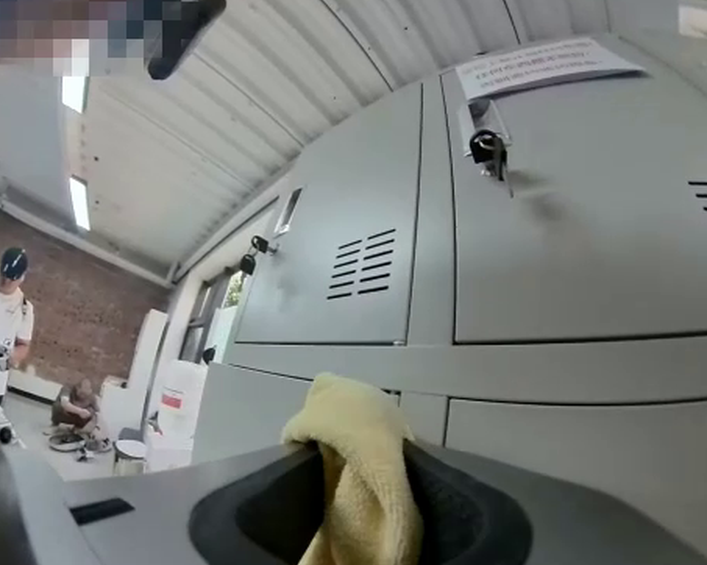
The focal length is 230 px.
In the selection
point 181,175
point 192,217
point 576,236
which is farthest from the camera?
point 192,217

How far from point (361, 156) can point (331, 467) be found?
34.2 centimetres

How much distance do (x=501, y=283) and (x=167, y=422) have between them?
172.7cm

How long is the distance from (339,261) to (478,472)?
0.665 ft

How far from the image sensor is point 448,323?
0.442ft

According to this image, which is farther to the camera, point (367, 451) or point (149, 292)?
point (149, 292)

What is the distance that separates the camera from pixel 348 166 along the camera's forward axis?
32.2 centimetres

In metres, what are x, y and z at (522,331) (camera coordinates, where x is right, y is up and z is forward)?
(0.089, -0.023, 0.106)

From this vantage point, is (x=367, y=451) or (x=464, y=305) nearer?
(x=367, y=451)

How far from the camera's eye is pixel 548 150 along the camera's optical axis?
14.3 centimetres

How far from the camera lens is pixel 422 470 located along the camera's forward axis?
0.205 feet

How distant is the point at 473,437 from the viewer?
94 mm

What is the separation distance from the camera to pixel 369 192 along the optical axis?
0.257 metres

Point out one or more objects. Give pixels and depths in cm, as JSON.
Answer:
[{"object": "soft yellow terry cloth", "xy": [358, 528], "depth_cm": 6.0}]

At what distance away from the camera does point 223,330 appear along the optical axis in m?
2.455

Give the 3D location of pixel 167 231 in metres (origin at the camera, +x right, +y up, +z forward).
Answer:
(-2.609, 0.798, 2.895)

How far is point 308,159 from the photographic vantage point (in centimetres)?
45.4

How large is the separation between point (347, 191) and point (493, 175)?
0.563 feet
